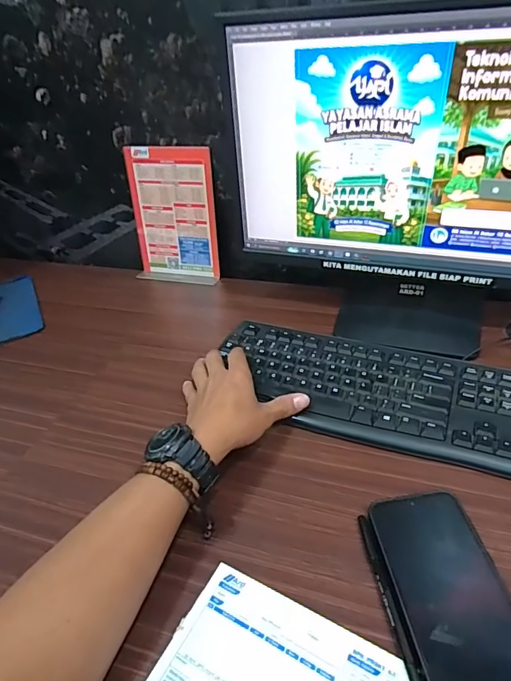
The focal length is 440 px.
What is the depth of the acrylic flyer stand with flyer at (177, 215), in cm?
73.4
